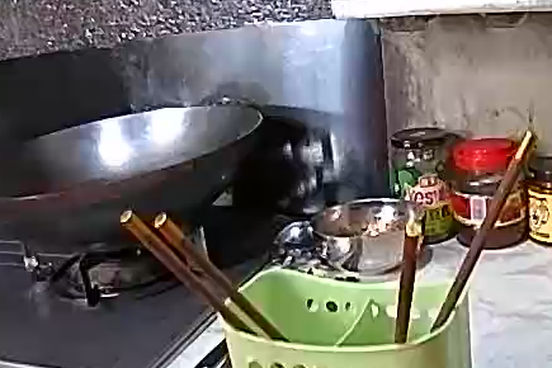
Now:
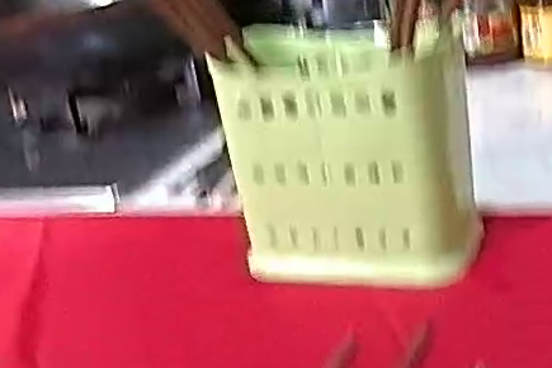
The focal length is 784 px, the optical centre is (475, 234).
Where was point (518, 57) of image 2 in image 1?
[524, 238]
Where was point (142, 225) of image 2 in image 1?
out of view
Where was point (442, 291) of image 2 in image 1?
out of view
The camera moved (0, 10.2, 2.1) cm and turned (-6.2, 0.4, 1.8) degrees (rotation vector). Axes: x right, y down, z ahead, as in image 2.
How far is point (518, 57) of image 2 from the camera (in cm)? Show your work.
In image 1: (524, 238)
Lens distortion: small
With the camera's turn undone = (524, 238) rotated by (6.2, -0.4, -1.8) degrees = (518, 151)
Parallax in y = 151 − 57 = 94 px
Pixels from centre = 151 − 234 = -83 px
Depth = (focal length × move down − pixels from centre × move ahead) ÷ parallax = (784 × 10.2 − (-83) × 2.1) ÷ 94 = (7996.8 − (-174.3)) ÷ 94 = 8171.1 ÷ 94 = 86.9 cm
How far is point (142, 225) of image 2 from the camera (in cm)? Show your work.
In image 1: out of view, so can't triangulate
Depth ≈ 55.9 cm
